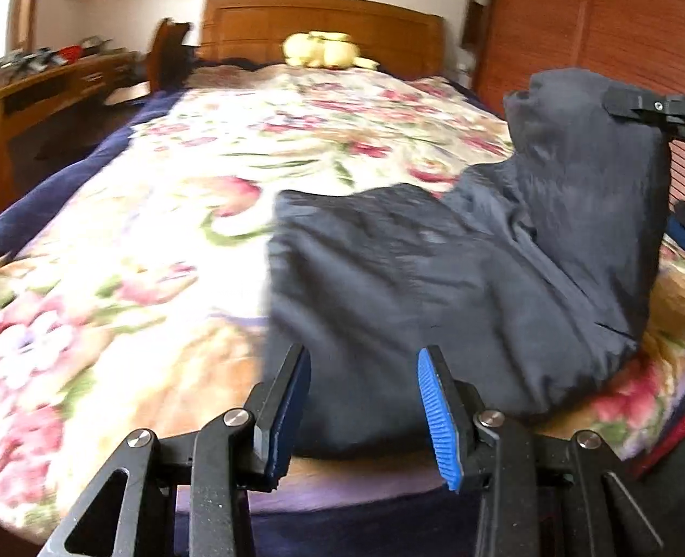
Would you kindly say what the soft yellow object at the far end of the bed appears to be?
It appears to be a plush toy.

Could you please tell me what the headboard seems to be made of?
The headboard seems to be made of wood.

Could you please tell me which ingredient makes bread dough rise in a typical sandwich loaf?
Yeast

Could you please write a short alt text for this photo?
A robot gripper faces a dark piece of fabric being lifted at one side on a bed with a flowery cover.

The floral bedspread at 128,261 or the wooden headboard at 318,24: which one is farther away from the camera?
The wooden headboard

